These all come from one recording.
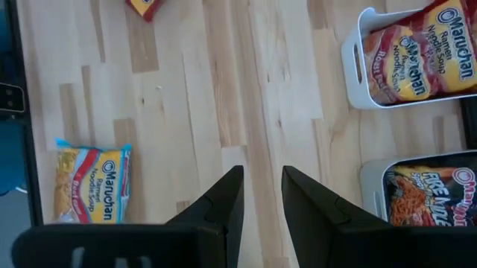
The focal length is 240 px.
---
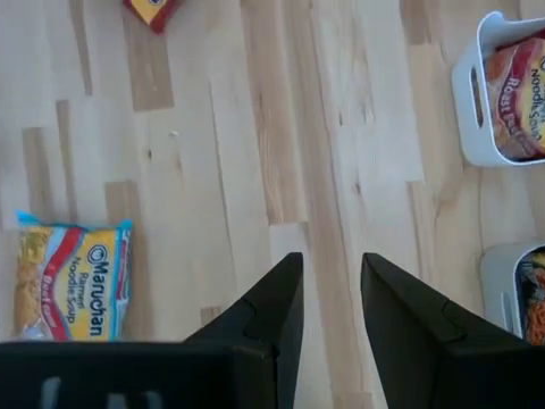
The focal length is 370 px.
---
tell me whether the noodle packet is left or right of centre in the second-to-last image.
left
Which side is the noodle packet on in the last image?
left
